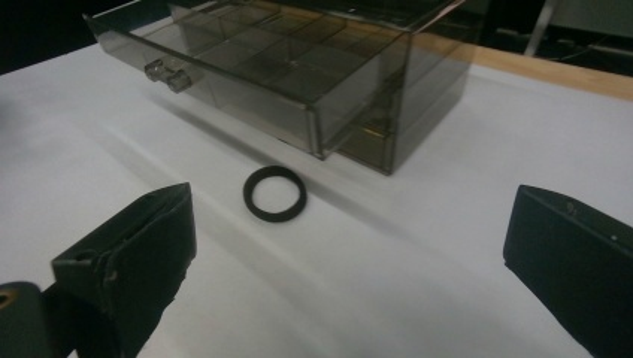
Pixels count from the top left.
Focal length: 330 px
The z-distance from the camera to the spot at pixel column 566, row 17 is 1313 mm.
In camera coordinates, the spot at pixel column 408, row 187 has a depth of 230 mm.
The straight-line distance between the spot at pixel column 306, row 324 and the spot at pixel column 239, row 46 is 201 mm.
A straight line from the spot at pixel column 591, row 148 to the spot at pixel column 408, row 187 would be 150 mm long.
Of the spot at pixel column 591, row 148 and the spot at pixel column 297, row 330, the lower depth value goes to the spot at pixel column 297, row 330.
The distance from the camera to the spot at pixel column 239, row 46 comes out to 248 mm.
